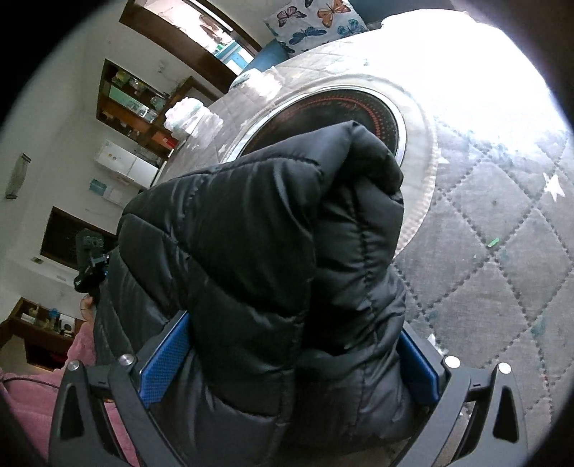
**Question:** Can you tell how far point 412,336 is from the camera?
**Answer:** 8.0 cm or so.

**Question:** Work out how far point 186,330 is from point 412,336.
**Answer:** Close to 10.4 cm.

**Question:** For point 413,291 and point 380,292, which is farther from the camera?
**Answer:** Point 413,291 is further away.

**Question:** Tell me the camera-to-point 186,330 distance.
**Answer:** It's 9.1 cm away.

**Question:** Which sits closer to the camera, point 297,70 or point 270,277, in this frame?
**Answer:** The closer one is point 270,277.

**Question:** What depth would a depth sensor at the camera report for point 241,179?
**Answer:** The camera is 8.6 cm from point 241,179.

